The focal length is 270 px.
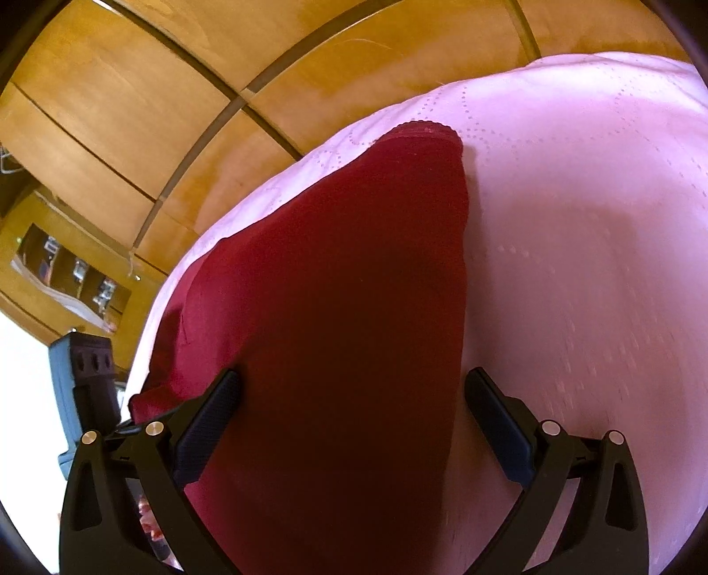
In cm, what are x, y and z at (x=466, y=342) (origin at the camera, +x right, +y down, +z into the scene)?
(4.6, 1.9, 10.5)

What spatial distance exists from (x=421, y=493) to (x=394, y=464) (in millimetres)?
17

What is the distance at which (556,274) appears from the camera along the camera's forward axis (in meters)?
0.090

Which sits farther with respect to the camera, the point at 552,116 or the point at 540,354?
the point at 552,116

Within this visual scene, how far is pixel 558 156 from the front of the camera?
4.27 inches

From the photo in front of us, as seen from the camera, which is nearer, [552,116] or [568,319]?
[568,319]

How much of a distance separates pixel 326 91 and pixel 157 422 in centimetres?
42.3

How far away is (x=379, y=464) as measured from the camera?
0.085m

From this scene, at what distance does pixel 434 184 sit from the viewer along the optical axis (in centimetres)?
13.1

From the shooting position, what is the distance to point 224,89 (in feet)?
1.000

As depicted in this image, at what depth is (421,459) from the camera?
3.28 inches

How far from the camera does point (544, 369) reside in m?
0.080

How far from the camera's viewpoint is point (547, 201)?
10.5cm

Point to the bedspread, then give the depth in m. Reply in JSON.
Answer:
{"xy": [575, 247], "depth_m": 0.088}

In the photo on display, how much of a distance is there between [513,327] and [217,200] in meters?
0.618

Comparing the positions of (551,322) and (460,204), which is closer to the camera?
(551,322)

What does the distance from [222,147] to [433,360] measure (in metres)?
0.513

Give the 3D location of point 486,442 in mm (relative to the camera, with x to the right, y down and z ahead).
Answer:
(51, 56, 84)
